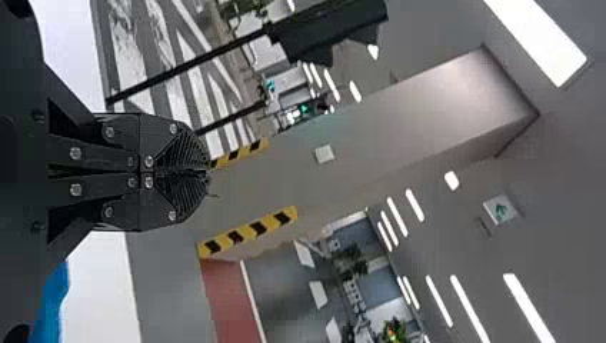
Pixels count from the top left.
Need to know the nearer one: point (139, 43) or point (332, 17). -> Point (332, 17)
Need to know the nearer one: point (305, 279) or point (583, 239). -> Point (583, 239)
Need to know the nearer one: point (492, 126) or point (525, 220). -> Point (492, 126)
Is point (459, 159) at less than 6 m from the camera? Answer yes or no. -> Yes
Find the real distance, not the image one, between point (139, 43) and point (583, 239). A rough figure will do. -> 4.1 m
